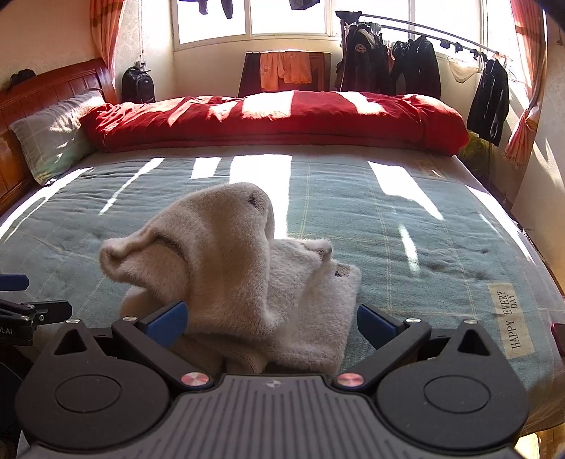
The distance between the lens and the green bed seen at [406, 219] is 1.7ft.
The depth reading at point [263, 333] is 0.7ft.
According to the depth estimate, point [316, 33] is 6.1ft from the camera.
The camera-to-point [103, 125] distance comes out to 3.3ft.
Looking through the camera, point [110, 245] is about 0.7ft away.
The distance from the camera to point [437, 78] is 4.9ft.
